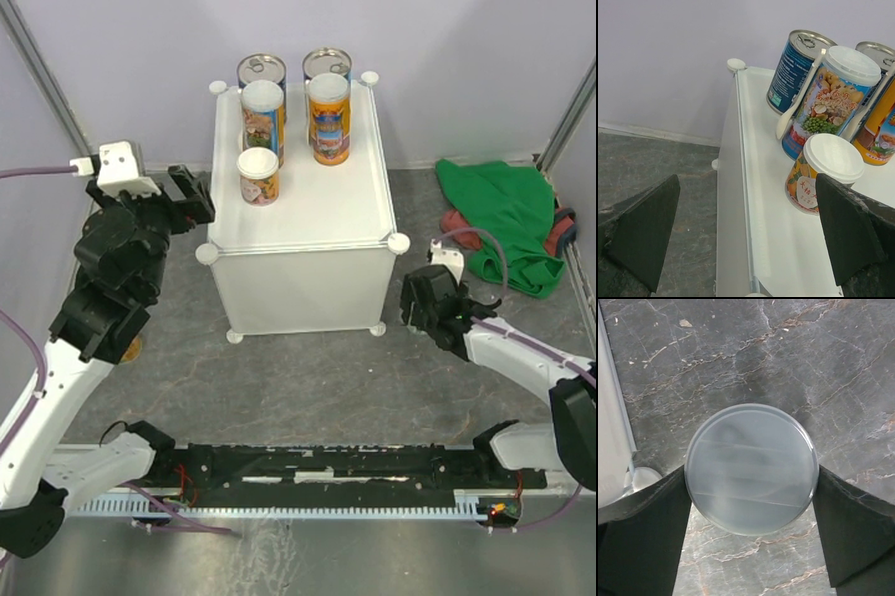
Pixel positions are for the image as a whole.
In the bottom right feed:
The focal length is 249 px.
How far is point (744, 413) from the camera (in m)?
0.122
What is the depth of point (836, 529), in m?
0.101
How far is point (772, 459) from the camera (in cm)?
12.4
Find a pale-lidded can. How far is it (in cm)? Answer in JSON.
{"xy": [751, 462], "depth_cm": 12.4}
